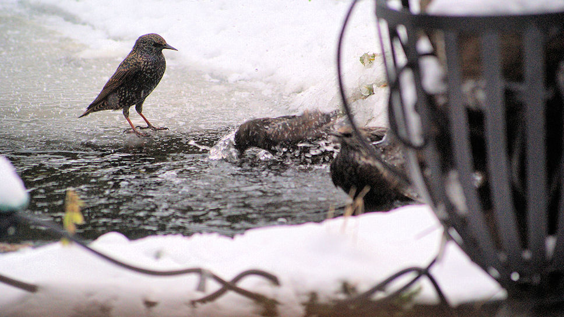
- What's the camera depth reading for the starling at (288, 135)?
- Depth: 1.14 m.
